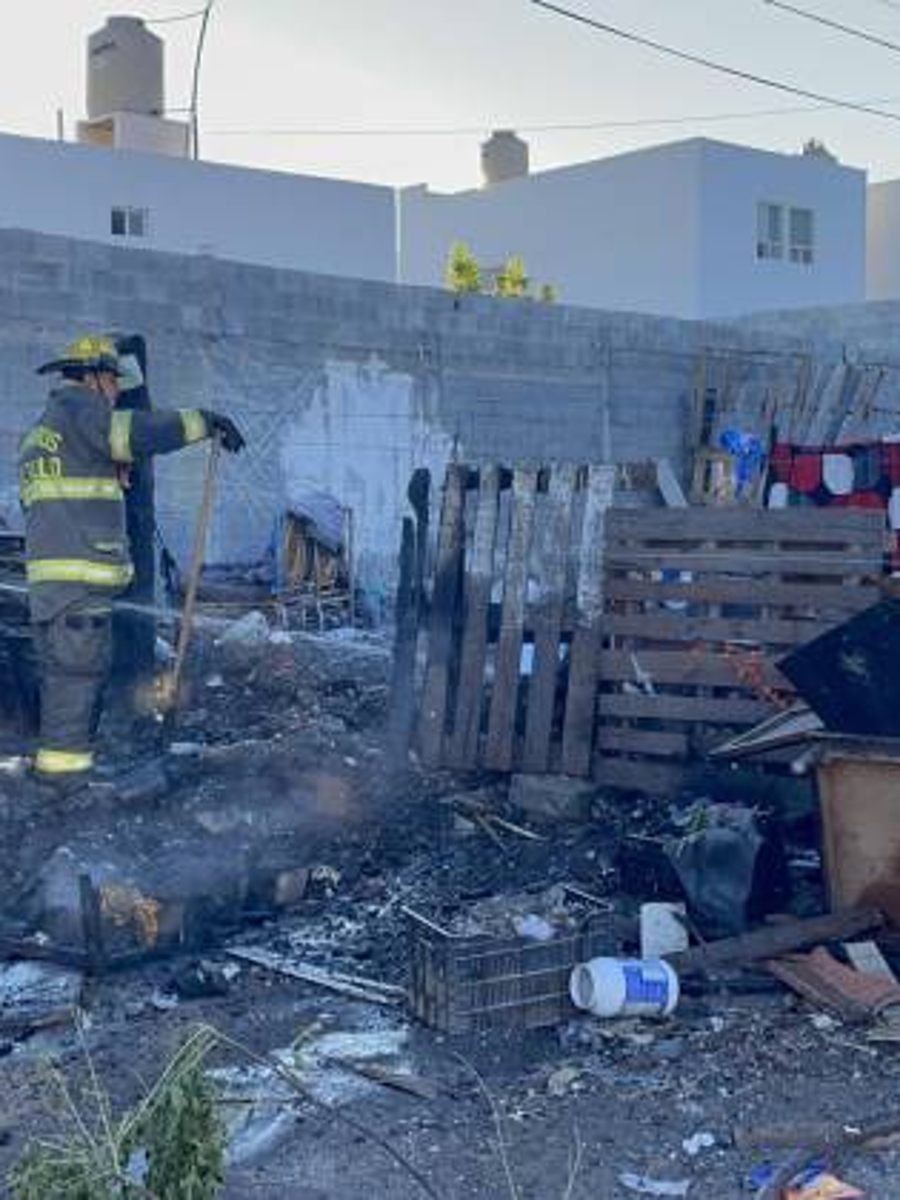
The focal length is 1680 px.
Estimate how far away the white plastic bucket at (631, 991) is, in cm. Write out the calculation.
Endpoints: (568, 988), (680, 988)
Real size ≈ 34.2 cm
Apparent size = 680 − 568 = 112 px
Distance from the camera = focal length × real size / apparent size = 1680 × 34.2 / 112 = 513.0 cm
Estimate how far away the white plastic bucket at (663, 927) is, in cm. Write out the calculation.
Endpoints: (663, 902), (663, 958)
Real size ≈ 18.7 cm
Apparent size = 958 − 902 = 56 px
Distance from the camera = focal length × real size / apparent size = 1680 × 18.7 / 56 = 561.0 cm
